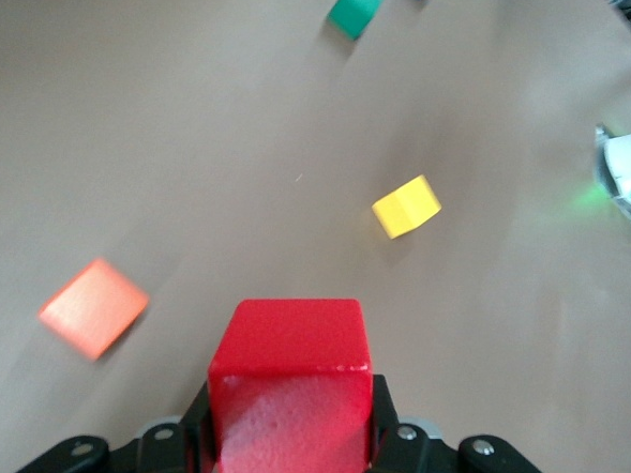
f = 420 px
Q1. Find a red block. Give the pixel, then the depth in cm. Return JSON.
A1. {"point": [288, 388], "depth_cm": 13}

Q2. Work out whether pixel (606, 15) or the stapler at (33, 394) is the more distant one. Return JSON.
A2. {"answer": null}

